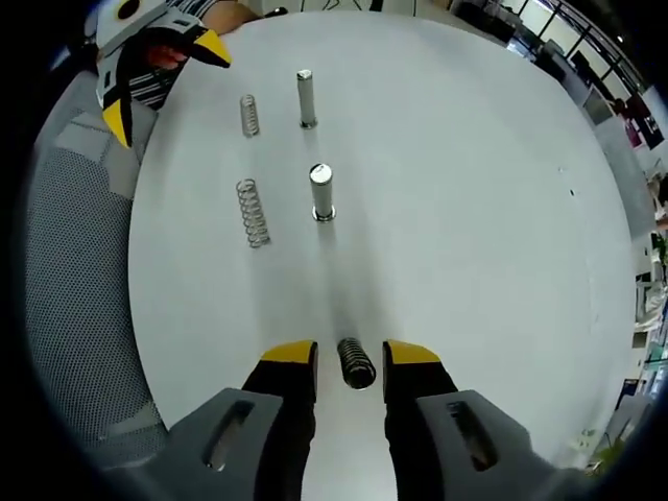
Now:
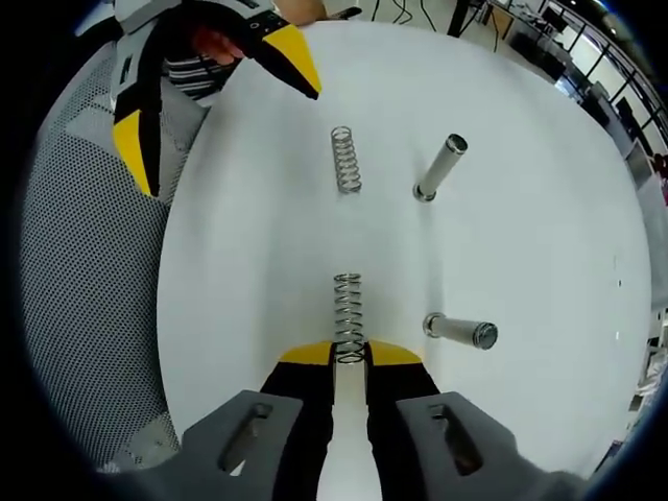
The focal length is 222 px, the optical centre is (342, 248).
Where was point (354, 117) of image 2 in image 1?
[259, 91]
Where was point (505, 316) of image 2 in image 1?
[401, 201]
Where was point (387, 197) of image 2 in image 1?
[279, 134]
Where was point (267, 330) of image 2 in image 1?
[200, 240]
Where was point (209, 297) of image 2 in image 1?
[163, 232]
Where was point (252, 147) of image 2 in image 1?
[190, 129]
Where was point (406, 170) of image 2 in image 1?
[295, 114]
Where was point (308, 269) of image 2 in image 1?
[225, 191]
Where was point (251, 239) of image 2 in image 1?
[189, 184]
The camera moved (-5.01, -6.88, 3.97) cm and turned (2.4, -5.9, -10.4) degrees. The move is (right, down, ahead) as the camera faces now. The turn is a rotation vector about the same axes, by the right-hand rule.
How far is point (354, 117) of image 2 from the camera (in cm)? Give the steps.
Match in image 1: (259, 91)
Lens distortion: too large to triangulate
Depth ≈ 16.6 cm
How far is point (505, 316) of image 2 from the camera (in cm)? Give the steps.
Match in image 1: (401, 201)
Lens distortion: too large to triangulate
Depth ≈ 12.3 cm
